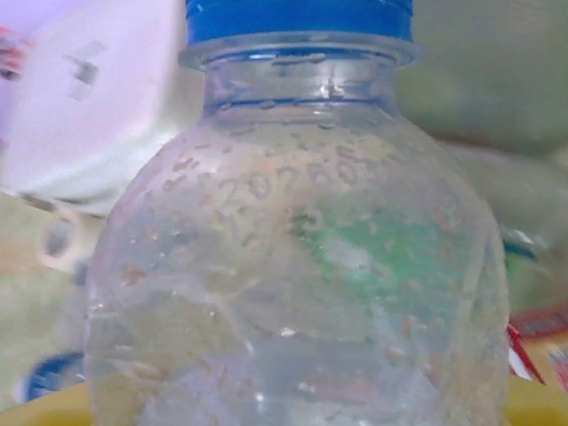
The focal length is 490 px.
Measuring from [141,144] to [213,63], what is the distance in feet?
1.21

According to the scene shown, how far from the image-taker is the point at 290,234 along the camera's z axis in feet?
0.19

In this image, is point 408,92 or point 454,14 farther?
point 408,92

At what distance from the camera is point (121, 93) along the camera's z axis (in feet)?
1.44

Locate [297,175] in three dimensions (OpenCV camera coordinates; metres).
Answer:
(0.002, -0.005, 0.062)

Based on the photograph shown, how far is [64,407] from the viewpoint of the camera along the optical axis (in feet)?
0.24

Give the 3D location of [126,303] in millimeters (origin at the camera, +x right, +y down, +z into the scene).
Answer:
(-21, 12, 64)

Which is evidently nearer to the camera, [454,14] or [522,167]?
[454,14]

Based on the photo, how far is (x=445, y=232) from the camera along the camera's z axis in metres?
0.06

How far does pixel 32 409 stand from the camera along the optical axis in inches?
2.89

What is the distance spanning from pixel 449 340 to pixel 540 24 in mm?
169

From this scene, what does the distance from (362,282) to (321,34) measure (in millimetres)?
34

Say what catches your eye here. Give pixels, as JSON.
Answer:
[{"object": "clear plastic bottle", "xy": [297, 268]}]

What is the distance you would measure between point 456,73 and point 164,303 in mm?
204

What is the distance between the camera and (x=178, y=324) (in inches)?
2.35

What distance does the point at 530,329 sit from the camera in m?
0.24

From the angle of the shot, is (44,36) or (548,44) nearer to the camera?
(548,44)

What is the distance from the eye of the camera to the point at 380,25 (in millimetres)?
68
